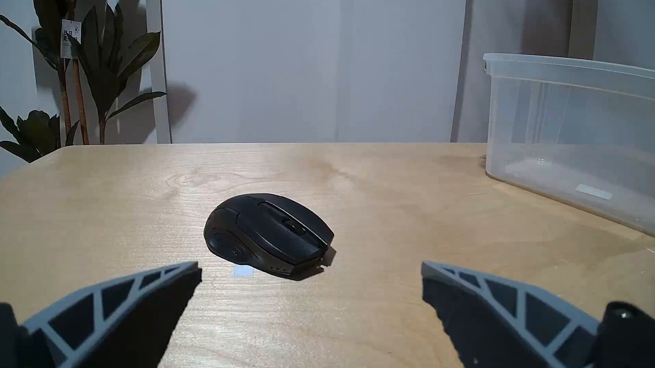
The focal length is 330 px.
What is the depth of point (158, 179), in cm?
41.0
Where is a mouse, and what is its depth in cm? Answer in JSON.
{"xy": [268, 235], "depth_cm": 23.5}
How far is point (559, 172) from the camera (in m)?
0.365
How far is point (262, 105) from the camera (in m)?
1.530
